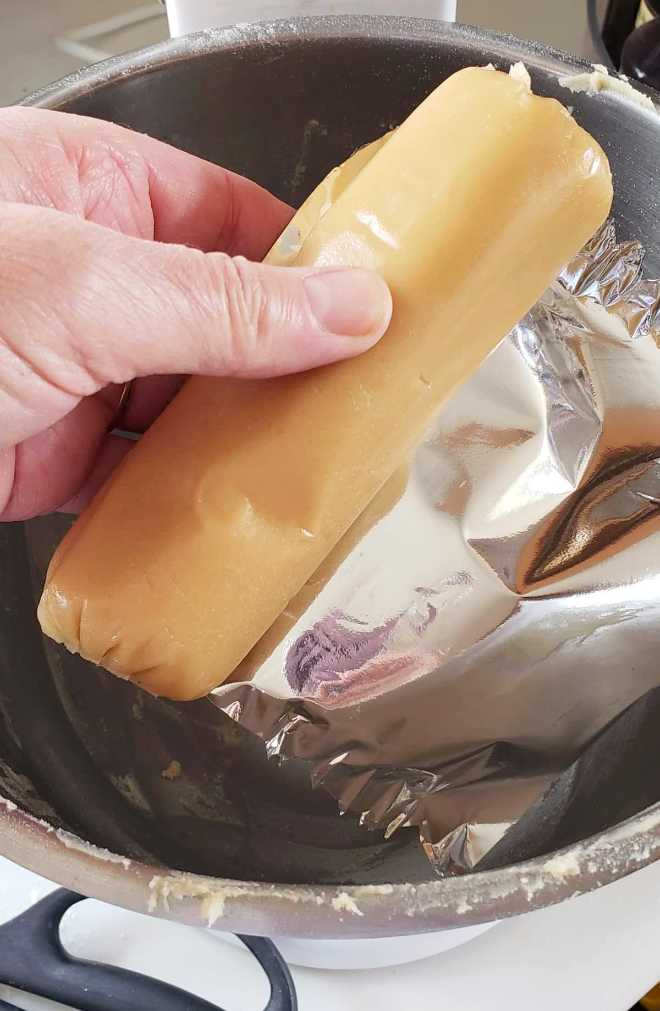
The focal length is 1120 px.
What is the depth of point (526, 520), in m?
0.267
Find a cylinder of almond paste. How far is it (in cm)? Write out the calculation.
Location: (327, 422)
Endpoints: (104, 664), (560, 108)
Size in the image = √((560 − 104)² + (664 − 108)²) = 719 px
True size ≈ 14.0 cm
Distance = focal length × true size ÷ size in the image = 1120 × 14.0 ÷ 719 = 21.8 cm
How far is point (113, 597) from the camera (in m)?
0.217
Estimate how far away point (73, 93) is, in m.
0.282
